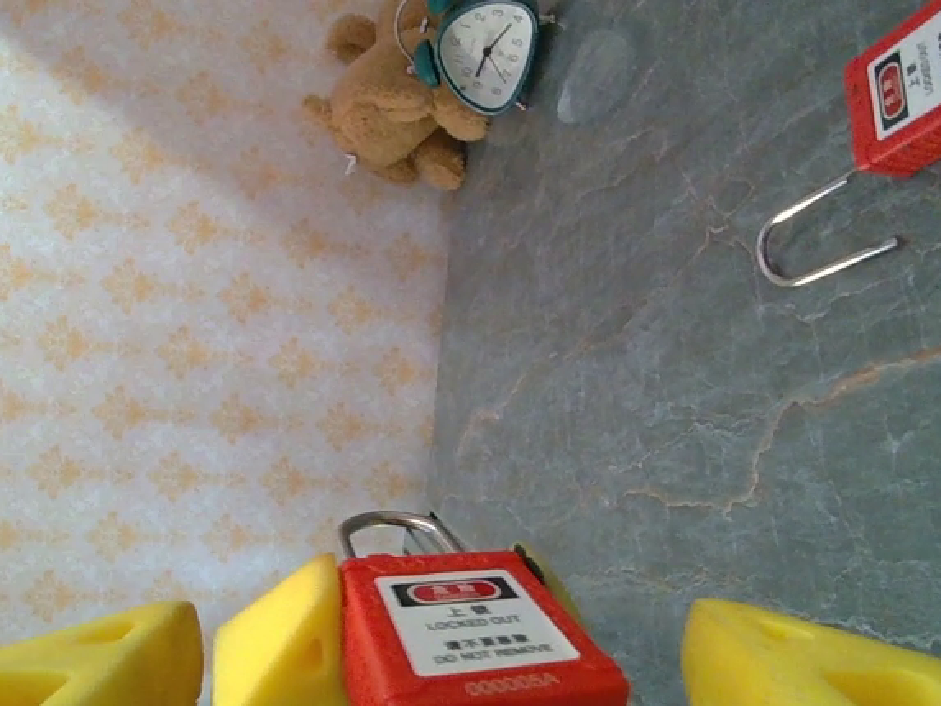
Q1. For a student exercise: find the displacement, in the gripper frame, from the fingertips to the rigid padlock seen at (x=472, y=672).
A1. Right: 0.2 in / down: 0.2 in / back: 0.1 in.

